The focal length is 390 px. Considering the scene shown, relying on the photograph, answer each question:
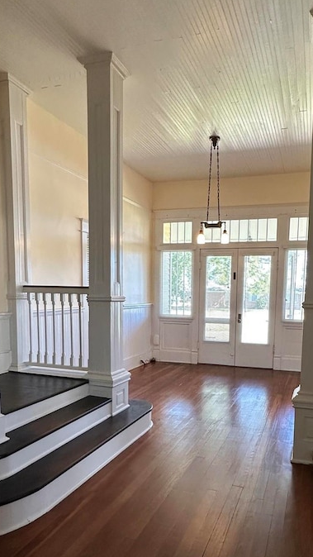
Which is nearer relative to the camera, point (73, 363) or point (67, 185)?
point (73, 363)

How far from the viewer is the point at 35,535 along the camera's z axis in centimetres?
207

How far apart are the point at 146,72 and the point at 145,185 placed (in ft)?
11.0

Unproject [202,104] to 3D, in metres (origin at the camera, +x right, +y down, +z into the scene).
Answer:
(0.54, -1.87, 4.56)

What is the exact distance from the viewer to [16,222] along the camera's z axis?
14.0 feet

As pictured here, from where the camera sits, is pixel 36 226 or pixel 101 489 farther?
pixel 36 226

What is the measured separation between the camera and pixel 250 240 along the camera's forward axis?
6.73 metres

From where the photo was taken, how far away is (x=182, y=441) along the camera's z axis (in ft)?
11.0

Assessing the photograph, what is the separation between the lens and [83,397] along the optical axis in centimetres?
358

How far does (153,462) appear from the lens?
295cm

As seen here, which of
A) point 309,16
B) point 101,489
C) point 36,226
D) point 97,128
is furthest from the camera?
point 36,226

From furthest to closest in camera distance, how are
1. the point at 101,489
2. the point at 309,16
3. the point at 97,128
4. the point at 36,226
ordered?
1. the point at 36,226
2. the point at 97,128
3. the point at 309,16
4. the point at 101,489

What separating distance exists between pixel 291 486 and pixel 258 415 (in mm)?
1567

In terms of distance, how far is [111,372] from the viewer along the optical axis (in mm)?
3582

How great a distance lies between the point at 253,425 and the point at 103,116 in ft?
10.6

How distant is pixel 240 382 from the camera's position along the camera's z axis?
221 inches

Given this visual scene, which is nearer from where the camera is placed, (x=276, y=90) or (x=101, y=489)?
(x=101, y=489)

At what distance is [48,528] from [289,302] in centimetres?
523

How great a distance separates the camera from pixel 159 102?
4.55 metres

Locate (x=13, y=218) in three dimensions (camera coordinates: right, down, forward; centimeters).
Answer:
(-143, -56, 425)

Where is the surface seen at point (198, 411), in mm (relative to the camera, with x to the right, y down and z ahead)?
(487, 1539, 4247)

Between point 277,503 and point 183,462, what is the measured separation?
0.86m

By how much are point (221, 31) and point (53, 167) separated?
246 cm
